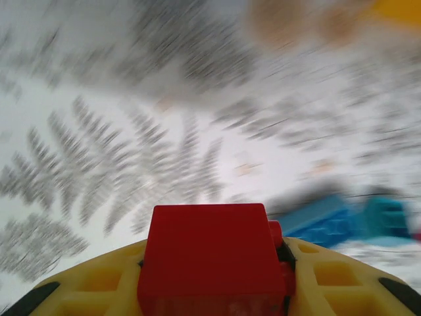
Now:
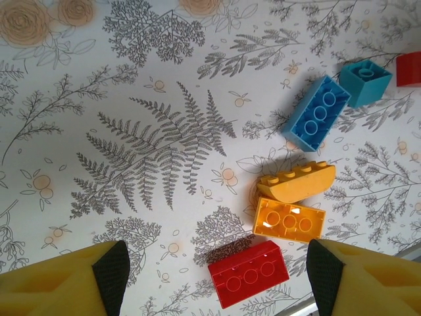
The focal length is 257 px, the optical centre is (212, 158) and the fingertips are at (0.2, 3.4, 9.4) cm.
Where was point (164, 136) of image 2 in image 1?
[136, 165]
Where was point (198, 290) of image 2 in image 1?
out of view
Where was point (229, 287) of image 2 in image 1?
out of view
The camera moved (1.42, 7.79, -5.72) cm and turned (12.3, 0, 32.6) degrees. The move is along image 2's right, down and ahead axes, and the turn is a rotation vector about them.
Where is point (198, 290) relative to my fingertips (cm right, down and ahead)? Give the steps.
In image 1: out of view, so can't triangulate
Depth ≈ 23.1 cm
Right of the camera = (x - centre x) · depth / focal length = (198 - 212) · 23.1 / 257 = -1.3 cm
Down from the camera = (y - centre y) · depth / focal length = (290 - 158) · 23.1 / 257 = 11.9 cm
From the fingertips = (right, down, depth) - fingertips = (-1.3, 11.9, 23.1) - (0.2, 3.4, 9.4) = (-1.5, 8.5, 13.7) cm
Between the fingers? no
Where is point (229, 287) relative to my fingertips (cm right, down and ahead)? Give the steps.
In image 1: out of view, so can't triangulate
Depth ≈ 21.4 cm
Right of the camera = (x - centre x) · depth / focal length = (229 - 212) · 21.4 / 257 = 1.4 cm
Down from the camera = (y - centre y) · depth / focal length = (287 - 158) · 21.4 / 257 = 10.7 cm
From the fingertips = (right, down, depth) - fingertips = (1.4, 10.7, 21.4) - (0.2, 3.4, 9.4) = (1.2, 7.3, 12.0) cm
Between the fingers? no
